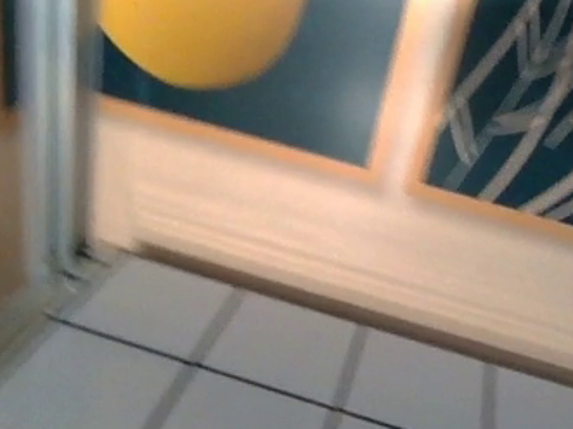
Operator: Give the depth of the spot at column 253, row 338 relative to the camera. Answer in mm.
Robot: 489 millimeters
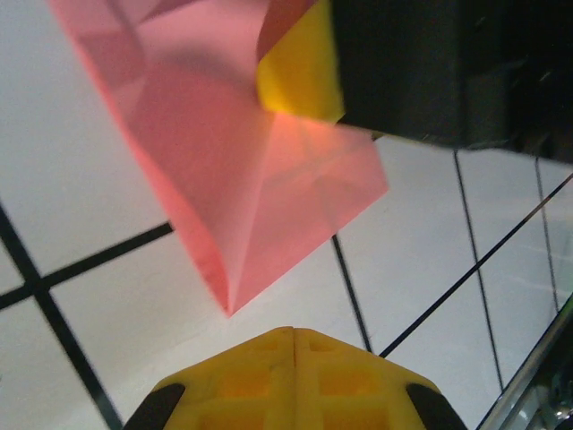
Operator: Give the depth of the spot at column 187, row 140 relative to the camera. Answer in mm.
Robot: 114 millimeters
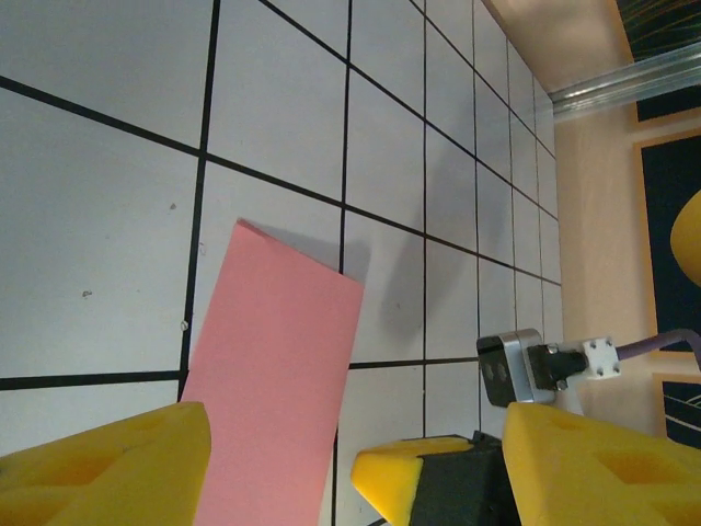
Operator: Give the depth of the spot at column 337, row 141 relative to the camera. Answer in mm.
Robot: 276 millimeters
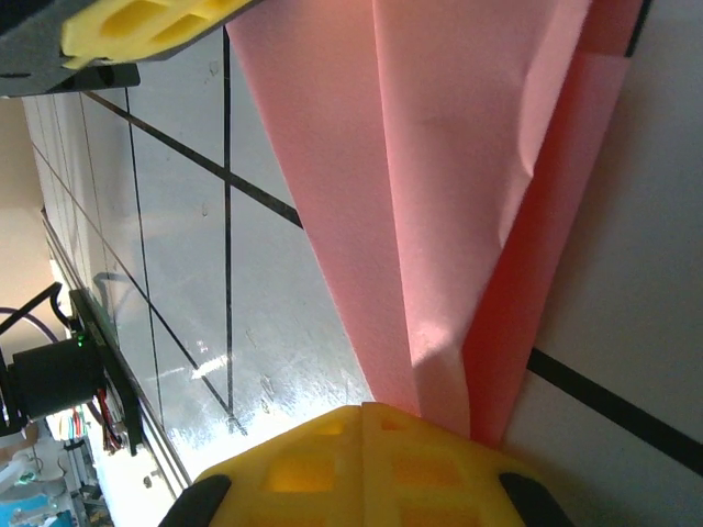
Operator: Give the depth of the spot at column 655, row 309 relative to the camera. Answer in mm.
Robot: 53 millimeters
